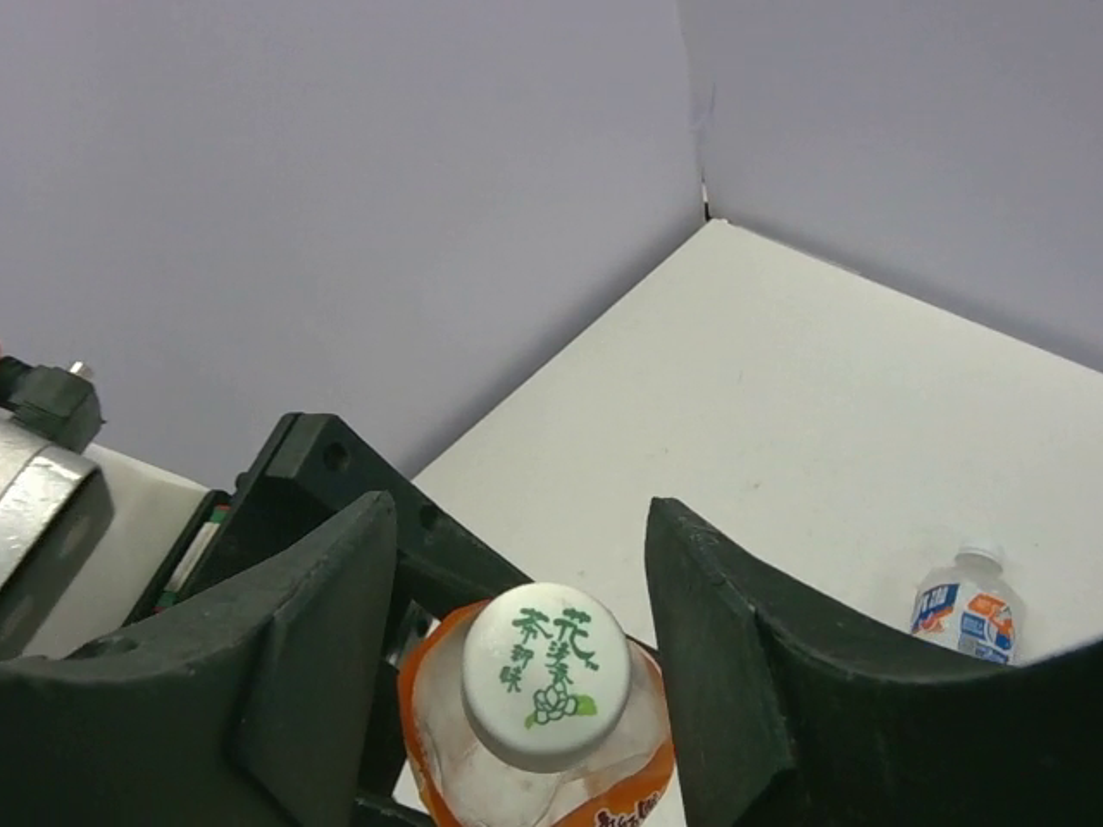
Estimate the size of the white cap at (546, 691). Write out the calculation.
Physical size ≈ 3.0 cm
Endpoints: (546, 584), (546, 772)
Apparent size = 772 − 584 = 188 px
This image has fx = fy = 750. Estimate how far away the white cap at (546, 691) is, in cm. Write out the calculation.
Distance from the camera = focal length × physical size / apparent size = 750 × 3.0 / 188 = 12.0 cm
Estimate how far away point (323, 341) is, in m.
0.67
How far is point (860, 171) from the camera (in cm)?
73.0
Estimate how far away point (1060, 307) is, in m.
0.67
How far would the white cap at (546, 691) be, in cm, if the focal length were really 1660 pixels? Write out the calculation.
Distance from the camera = focal length × physical size / apparent size = 1660 × 3.0 / 188 = 26.5 cm
